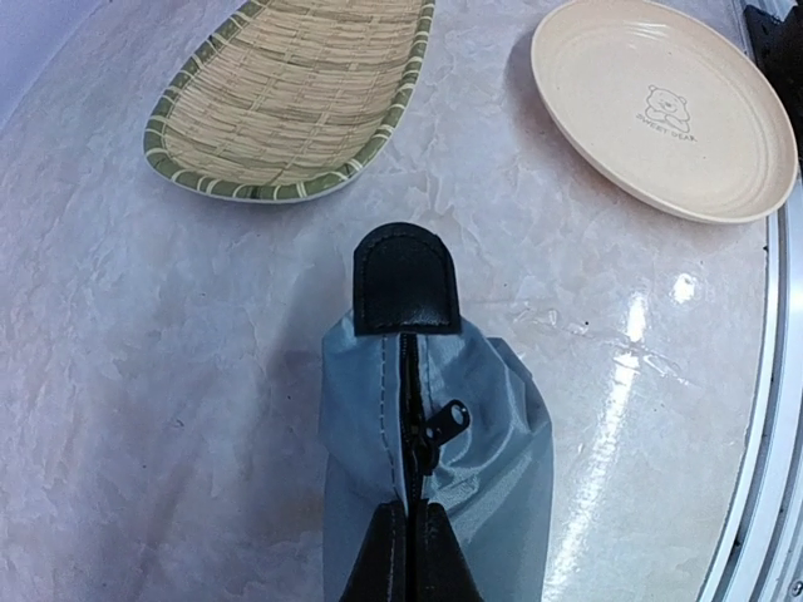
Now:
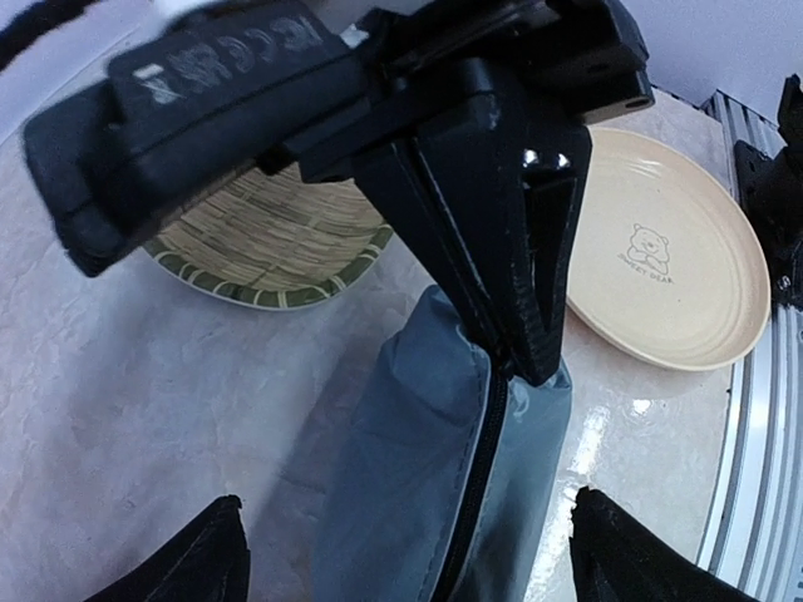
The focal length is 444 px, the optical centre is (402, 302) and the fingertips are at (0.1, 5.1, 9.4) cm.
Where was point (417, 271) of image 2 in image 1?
[434, 148]
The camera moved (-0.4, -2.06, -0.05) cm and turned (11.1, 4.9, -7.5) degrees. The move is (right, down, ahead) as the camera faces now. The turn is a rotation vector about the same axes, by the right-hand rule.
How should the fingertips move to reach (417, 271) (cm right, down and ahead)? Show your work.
In image 1: (434, 148)
Lens distortion: too large to triangulate
Depth by eye ≈ 26.6 cm
Right of the camera = (x - centre x) · depth / focal length = (417 - 402) · 26.6 / 444 = 0.9 cm
Down from the camera = (y - centre y) · depth / focal length = (271 - 302) · 26.6 / 444 = -1.9 cm
From the fingertips = (right, down, depth) - fingertips = (0.9, -1.9, 26.6) - (0.1, 5.1, 9.4) = (0.8, -7.0, 17.2) cm
Would closing now pinch that exact spot? no
